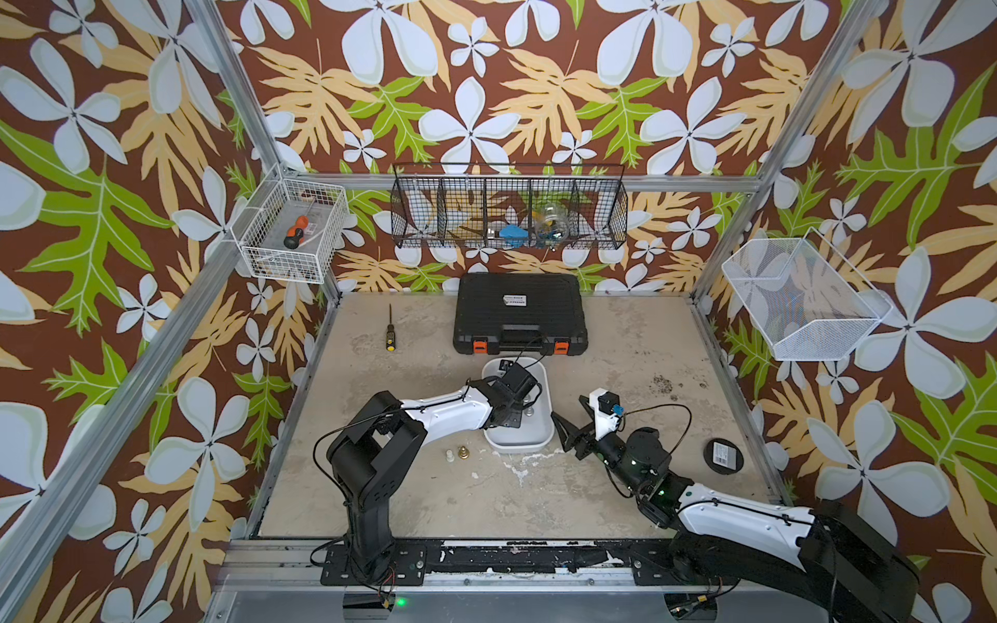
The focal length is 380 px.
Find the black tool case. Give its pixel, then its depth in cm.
(502, 312), 110.3 cm
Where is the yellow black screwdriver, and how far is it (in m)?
(390, 332), 1.112 m
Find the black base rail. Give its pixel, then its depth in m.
(649, 562), 0.726 m
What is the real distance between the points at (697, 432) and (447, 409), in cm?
69.3
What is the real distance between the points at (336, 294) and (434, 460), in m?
0.676
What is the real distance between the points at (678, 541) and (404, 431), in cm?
53.4
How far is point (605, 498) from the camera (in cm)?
84.3
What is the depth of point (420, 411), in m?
0.532
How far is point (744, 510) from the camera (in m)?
0.532
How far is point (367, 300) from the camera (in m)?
1.248
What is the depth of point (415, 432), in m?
0.486
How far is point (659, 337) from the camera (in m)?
1.131
